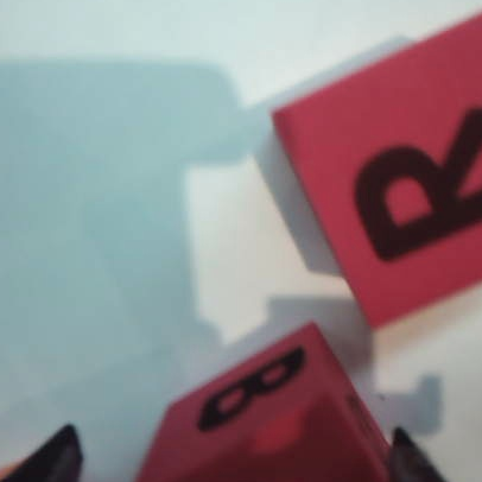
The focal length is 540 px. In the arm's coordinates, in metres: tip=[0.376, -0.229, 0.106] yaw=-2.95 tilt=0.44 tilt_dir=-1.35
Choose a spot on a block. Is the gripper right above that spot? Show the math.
Block: pixel (432, 159)
Spot straight below the gripper: (244, 400)
Error right in the image ≈ 0.037 m
Error up in the image ≈ 0.052 m
Image right, in the arm's axes = (cos(yaw), sin(yaw)) = (cos(-2.95), sin(-2.95)) = (-0.982, -0.190)
Image up, in the arm's axes = (-sin(yaw), cos(yaw)) = (0.190, -0.982)
Move = error right × image right + error up × image up = 0.037 × (-0.982, -0.190) + 0.052 × (0.190, -0.982) = (-0.026, -0.058) m
New position = tip + move = (0.376, -0.229) + (-0.026, -0.058) = (0.350, -0.287) m
Distance to move = √((-0.026)² + (-0.058)²) = 0.064 m
Lined up (within 0.02 m)? 0.064 ≥ 0.02, so no
